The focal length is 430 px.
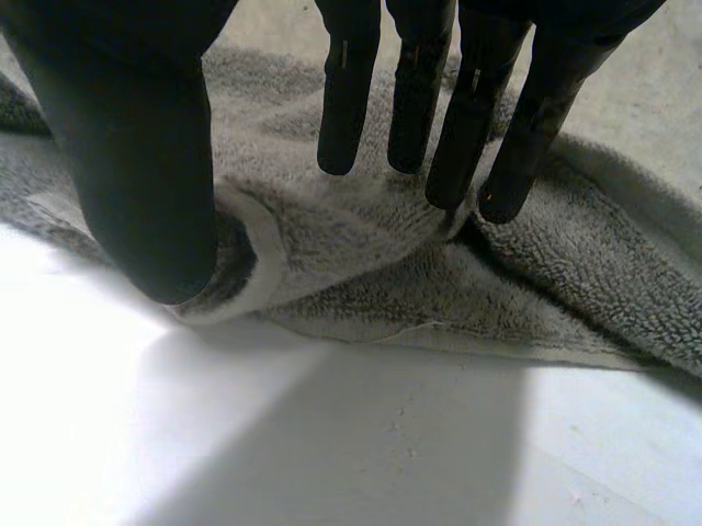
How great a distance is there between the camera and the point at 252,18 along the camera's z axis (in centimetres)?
74.6

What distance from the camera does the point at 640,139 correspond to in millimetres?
527

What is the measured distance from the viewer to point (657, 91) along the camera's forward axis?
0.503 meters

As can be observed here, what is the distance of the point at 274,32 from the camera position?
0.732 metres
